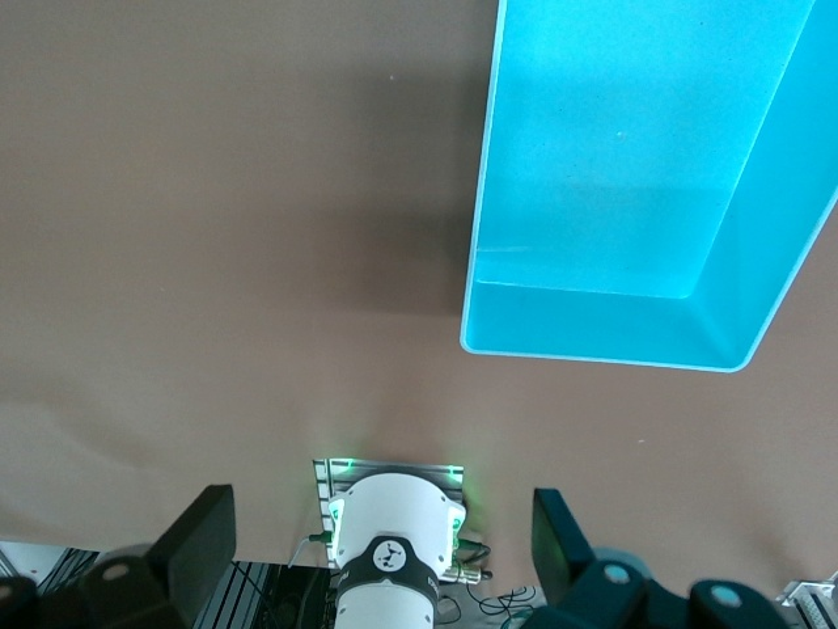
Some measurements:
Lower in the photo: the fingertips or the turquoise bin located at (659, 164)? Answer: the fingertips
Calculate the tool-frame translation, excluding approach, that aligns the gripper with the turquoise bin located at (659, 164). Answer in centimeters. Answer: 21.4cm to the right and 15.7cm up
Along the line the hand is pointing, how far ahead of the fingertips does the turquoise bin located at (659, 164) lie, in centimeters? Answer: around 28.0cm
